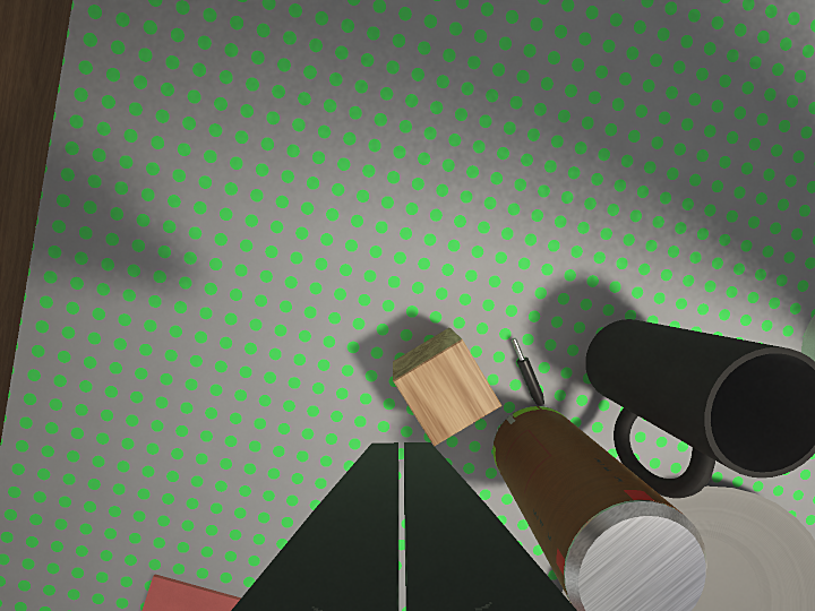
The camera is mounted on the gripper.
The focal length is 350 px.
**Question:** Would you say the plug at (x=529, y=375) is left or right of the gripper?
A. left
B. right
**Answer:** B

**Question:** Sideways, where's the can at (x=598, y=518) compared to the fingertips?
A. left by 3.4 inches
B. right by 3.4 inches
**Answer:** B

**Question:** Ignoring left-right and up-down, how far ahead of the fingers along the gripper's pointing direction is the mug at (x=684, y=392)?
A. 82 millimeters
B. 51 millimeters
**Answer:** A

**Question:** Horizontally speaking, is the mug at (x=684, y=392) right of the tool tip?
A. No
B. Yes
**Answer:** B

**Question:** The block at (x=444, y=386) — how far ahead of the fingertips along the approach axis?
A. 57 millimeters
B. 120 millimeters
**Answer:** B

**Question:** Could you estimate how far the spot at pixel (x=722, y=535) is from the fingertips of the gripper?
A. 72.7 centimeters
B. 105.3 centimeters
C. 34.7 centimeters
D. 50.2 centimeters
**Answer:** C

